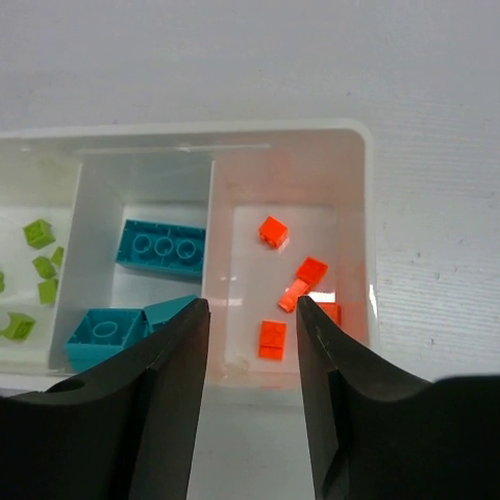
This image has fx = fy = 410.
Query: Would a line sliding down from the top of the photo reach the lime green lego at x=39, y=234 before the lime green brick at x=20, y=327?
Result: yes
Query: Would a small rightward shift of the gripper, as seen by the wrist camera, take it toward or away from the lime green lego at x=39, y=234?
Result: away from
